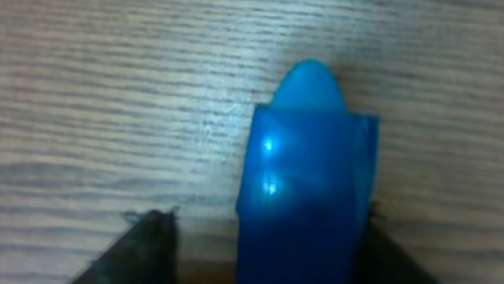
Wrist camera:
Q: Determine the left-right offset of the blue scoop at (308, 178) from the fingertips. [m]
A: right 0.008 m
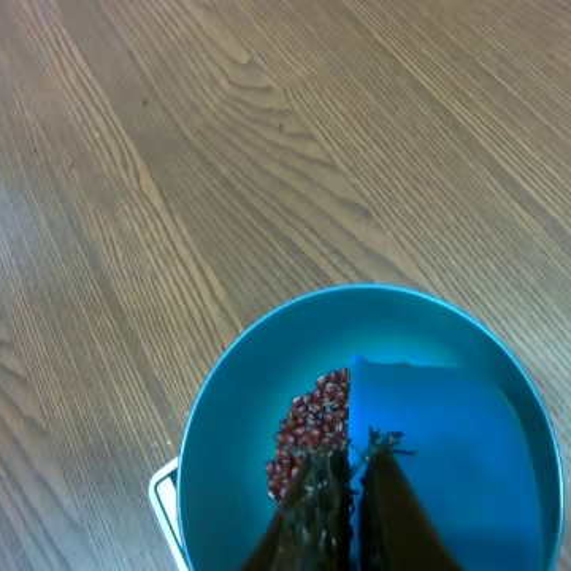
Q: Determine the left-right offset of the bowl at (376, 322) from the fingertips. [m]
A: right 0.006 m
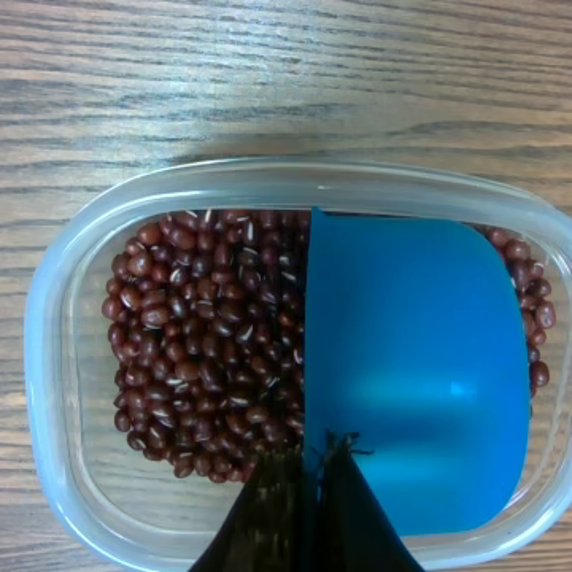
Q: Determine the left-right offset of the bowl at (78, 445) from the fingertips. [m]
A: left 0.067 m
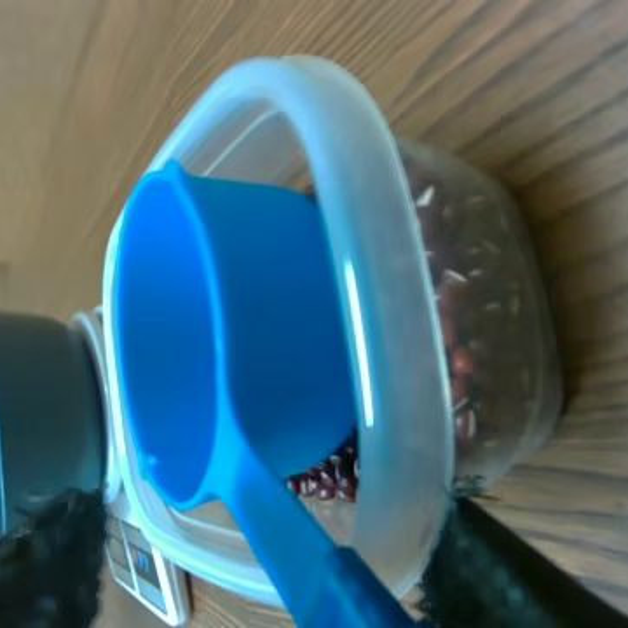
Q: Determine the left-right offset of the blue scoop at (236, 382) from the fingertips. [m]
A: left 0.007 m
